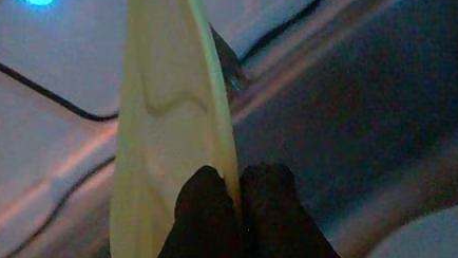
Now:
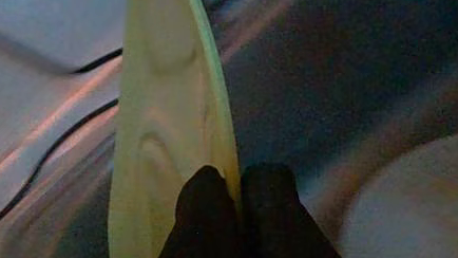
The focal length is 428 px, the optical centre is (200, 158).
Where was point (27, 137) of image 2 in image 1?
[54, 173]
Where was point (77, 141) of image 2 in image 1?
[99, 179]
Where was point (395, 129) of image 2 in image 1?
[404, 190]
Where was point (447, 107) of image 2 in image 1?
[457, 172]
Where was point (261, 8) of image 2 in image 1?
[280, 69]
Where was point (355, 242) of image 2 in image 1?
out of view
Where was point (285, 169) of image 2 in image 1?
on the gripper
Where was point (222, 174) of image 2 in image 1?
on the gripper
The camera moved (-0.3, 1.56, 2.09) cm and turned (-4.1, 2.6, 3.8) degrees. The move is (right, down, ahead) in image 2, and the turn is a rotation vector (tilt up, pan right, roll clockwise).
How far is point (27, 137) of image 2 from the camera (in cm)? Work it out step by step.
Match in image 1: (54, 173)
Lens distortion: small
Corrected for the turn = (54, 173) rotated by (4.1, -2.6, -3.8) degrees = (32, 153)
Parallax in y = 153 - 137 = 16 px
Pixels from centre = 153 - 158 = -5 px
Depth = (focal length * move down - pixels from centre * move ahead) / parallax = (428 * 1.56 - (-5) * 2.09) / 16 = (667.68 - (-10.45)) / 16 = 678.13 / 16 = 42.4 cm
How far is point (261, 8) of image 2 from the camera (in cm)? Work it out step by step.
Match in image 1: (280, 69)
Lens distortion: small
Corrected for the turn = (280, 69) rotated by (4.1, -2.6, -3.8) degrees = (254, 33)
Parallax in y = 33 - 8 = 25 px
Pixels from centre = 33 - 158 = -125 px
Depth = (focal length * move down - pixels from centre * move ahead) / parallax = (428 * 1.56 - (-125) * 2.09) / 25 = (667.68 - (-261.25)) / 25 = 928.93 / 25 = 37.2 cm
